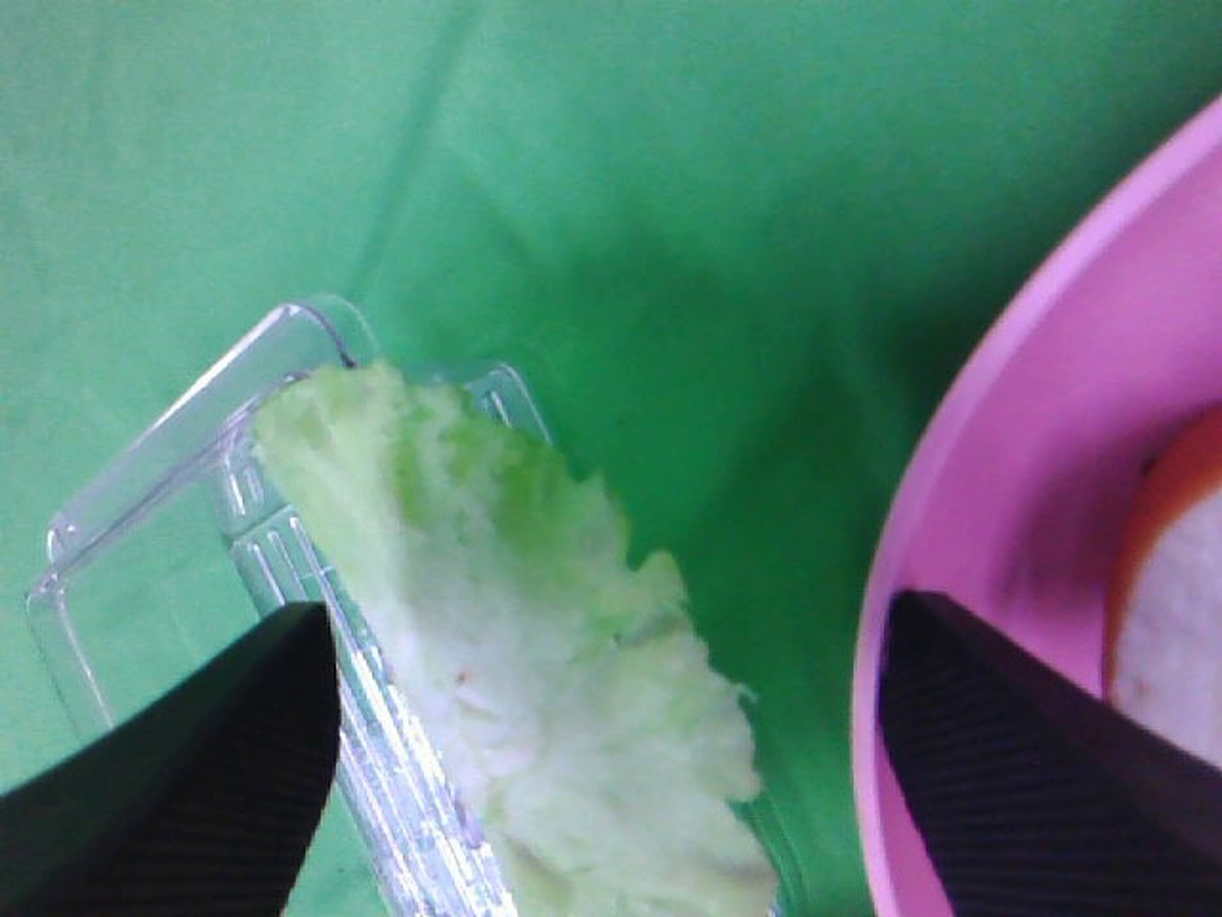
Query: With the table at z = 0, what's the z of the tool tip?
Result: 0.052 meters
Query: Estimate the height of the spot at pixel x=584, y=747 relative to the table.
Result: 0.052 meters
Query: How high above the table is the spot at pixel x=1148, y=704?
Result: 0.027 meters
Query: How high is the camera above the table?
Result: 0.142 meters
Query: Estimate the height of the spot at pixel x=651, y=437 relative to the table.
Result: 0.000 meters
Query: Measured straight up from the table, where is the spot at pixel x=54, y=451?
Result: 0.000 meters
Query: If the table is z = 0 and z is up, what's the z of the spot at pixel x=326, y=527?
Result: 0.055 meters
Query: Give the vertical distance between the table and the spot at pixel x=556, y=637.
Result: 0.052 meters
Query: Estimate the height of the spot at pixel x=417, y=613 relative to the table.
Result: 0.055 meters
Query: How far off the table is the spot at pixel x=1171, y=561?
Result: 0.026 meters
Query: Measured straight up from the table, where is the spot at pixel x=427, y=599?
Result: 0.054 meters
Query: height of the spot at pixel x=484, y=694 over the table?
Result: 0.054 meters
